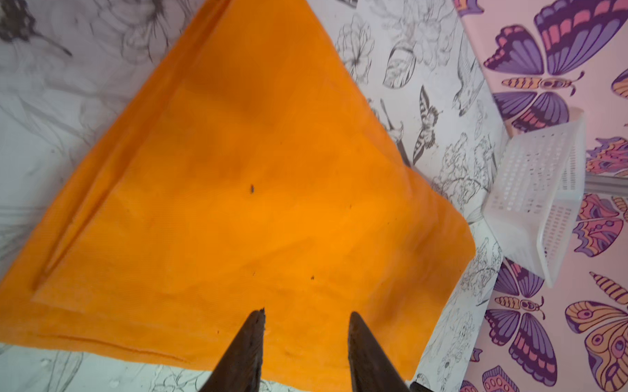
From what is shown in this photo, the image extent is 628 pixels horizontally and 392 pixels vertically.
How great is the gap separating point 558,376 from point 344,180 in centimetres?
79.8

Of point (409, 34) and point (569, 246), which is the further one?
point (569, 246)

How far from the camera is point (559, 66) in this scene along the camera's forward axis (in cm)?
38.1

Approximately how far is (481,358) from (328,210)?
80.5 centimetres

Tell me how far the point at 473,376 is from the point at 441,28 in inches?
33.29

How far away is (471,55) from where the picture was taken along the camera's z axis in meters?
0.370

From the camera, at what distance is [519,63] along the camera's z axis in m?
0.401

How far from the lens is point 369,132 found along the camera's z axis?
219 millimetres

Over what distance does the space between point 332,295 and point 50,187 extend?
0.723ft

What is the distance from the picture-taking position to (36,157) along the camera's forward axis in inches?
4.69

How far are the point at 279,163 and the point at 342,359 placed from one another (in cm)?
22.3

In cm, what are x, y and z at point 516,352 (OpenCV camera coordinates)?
(54.2, 39.3, 64.8)

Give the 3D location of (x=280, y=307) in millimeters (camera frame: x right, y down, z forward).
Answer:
(-29, 89, 200)

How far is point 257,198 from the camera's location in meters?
0.165

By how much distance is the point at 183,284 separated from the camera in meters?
0.158

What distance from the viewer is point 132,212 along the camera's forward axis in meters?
0.131

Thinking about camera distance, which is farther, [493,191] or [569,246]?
[569,246]

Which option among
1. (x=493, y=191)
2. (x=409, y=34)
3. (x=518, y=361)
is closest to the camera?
(x=409, y=34)

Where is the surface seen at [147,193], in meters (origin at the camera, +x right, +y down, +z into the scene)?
(-0.098, -0.002, 0.133)

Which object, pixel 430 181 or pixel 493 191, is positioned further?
pixel 493 191

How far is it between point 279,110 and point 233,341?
13.9 centimetres

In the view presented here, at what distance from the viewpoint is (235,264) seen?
6.76 inches

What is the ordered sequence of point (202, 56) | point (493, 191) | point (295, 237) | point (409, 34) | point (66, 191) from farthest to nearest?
point (493, 191) > point (409, 34) > point (295, 237) > point (202, 56) > point (66, 191)
